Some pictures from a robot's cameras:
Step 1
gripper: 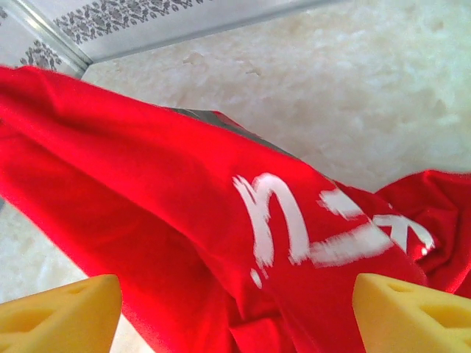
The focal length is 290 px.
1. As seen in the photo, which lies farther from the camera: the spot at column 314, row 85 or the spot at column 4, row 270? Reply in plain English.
The more distant is the spot at column 4, row 270.
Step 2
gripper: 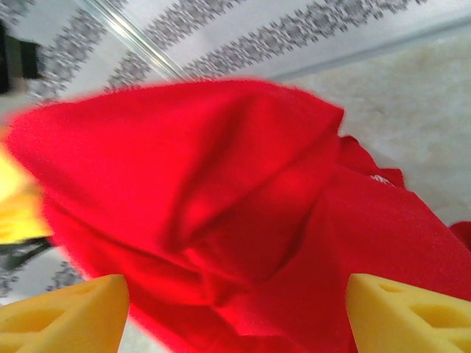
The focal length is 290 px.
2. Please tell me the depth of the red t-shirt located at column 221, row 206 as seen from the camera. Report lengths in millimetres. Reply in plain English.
Close to 93 millimeters.
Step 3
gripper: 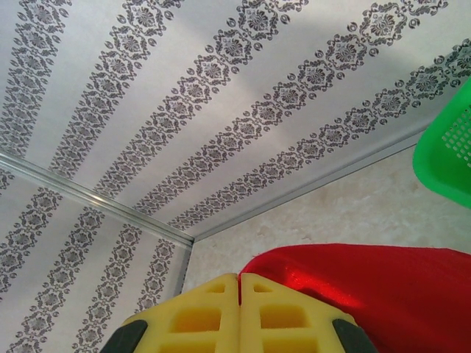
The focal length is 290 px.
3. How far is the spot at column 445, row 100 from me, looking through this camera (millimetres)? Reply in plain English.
483 millimeters.
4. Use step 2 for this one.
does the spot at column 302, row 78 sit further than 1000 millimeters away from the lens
nope
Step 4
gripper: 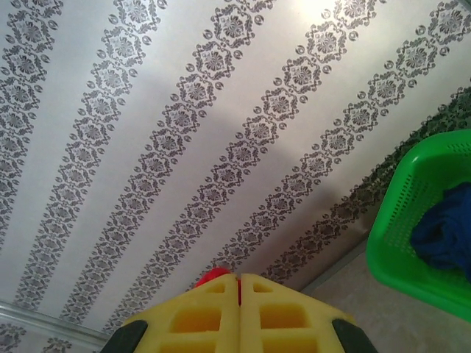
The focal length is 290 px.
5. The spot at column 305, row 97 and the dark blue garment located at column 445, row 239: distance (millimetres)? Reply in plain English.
~309 millimeters
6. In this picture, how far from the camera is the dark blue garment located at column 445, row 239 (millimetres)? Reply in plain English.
Close to 426 millimeters.
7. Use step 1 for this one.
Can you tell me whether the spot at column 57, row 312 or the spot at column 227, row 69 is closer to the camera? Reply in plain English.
Pretty sure it's the spot at column 57, row 312.
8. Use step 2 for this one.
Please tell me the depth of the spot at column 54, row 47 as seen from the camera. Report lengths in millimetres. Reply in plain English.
It's 645 millimeters away.
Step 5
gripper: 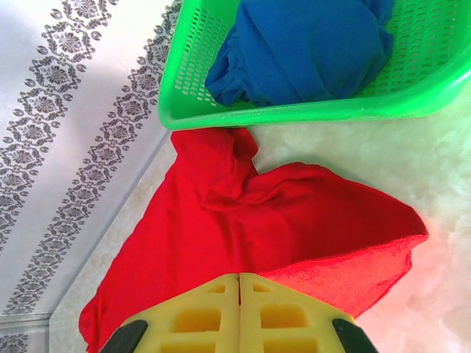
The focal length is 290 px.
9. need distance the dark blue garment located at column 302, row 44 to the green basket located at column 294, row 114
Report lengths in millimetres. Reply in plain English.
They're about 92 millimeters apart.
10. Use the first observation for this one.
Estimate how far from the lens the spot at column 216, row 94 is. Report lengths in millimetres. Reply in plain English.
The depth is 445 millimeters.
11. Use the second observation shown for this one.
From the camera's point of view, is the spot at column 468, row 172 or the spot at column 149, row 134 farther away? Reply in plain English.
The spot at column 468, row 172 is further.
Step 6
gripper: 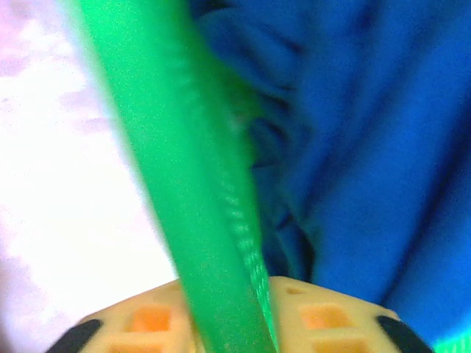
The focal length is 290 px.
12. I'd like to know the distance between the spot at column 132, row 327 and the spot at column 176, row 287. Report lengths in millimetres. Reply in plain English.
Roughly 16 millimeters in a straight line.
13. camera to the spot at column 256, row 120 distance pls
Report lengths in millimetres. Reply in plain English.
144 millimeters, roughly.
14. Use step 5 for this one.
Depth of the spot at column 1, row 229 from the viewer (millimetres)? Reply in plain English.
Depth: 618 millimeters.
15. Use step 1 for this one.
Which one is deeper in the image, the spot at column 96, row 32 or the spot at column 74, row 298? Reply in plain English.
The spot at column 96, row 32 is further.
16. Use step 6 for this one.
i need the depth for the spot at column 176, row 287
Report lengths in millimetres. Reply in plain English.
Around 80 millimeters.
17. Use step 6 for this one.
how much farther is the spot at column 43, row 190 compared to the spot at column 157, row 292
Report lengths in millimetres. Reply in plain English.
70 millimeters.
